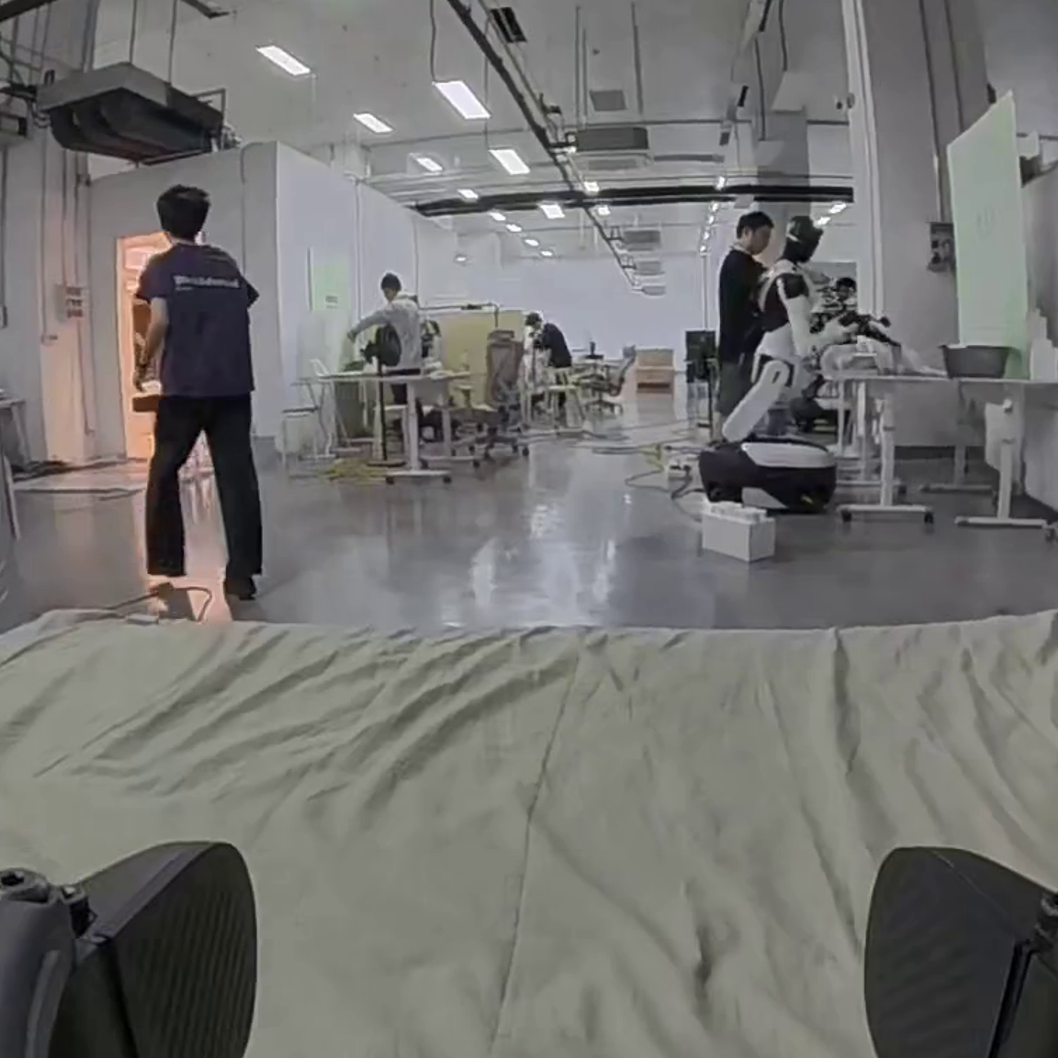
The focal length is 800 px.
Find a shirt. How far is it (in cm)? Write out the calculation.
Pixel: (745, 268)
Endpoints: (736, 361), (742, 248)
Size in pixels = sqrt((742 - 736)^2 + (361 - 248)^2) = 113 px
Physical size: about 64.1 cm
Depth = focal length * physical size / size in pixels = 800 * 64.1 / 113 = 453.8 cm
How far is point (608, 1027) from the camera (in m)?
0.37
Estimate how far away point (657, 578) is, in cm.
307.0
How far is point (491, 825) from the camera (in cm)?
58.3
